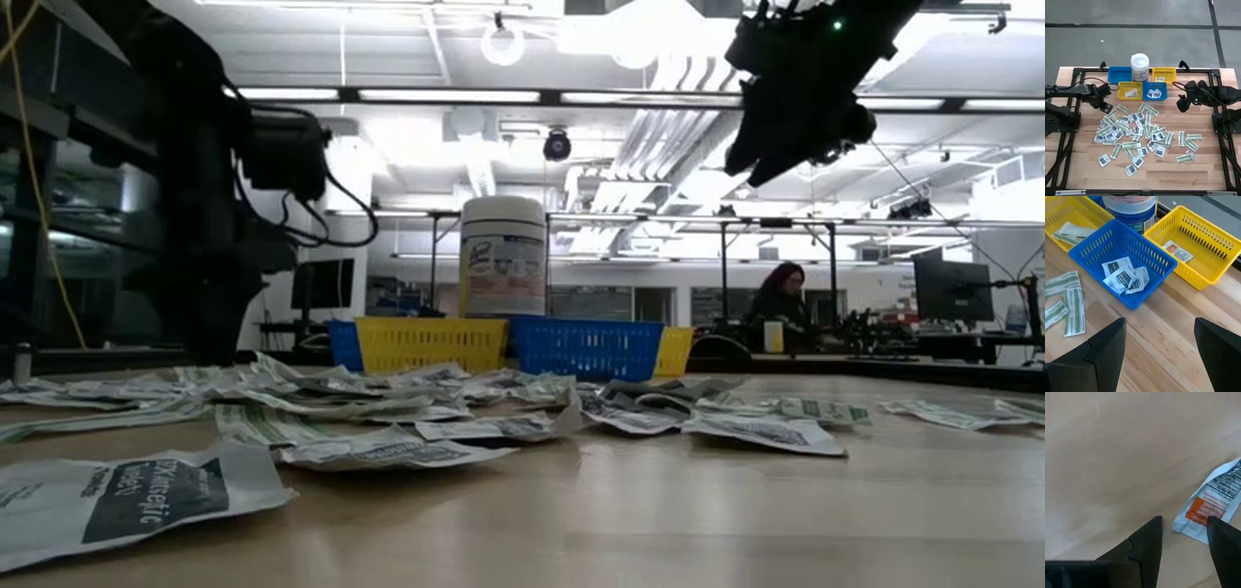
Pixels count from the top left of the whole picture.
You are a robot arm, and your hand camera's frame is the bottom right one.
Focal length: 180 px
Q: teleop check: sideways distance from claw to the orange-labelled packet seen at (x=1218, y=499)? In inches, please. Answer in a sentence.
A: I'd say 0.8 in right.
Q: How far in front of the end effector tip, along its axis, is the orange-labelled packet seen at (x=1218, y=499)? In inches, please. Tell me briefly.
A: Still 0.3 in.
